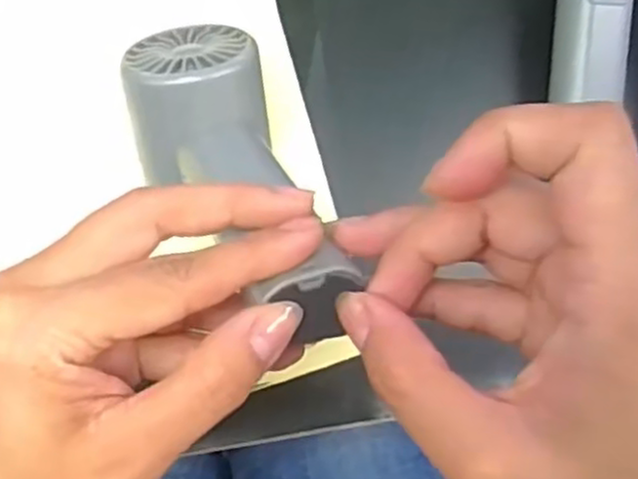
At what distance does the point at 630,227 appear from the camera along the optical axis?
16.2 centimetres

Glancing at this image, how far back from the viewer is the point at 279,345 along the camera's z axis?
7.88 inches

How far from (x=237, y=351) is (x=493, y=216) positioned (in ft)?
0.239

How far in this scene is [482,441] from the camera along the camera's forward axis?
0.552ft

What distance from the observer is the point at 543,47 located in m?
0.364

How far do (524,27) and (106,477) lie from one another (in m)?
0.285

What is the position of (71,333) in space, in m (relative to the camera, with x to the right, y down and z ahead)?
(-0.061, 0.023, 0.178)

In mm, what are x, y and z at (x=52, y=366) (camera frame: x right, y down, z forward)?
(-65, 31, 175)

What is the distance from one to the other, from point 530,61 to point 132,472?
27.4cm

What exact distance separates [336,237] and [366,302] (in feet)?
0.082

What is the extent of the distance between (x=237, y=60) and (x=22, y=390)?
6.06 inches

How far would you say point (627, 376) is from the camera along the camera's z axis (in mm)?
157

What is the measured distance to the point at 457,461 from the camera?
0.555 ft

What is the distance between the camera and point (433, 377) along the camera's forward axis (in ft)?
0.587

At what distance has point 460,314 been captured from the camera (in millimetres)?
216

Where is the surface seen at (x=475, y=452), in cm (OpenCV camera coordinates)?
(3.4, 4.8, 16.8)

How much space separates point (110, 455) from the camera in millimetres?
182
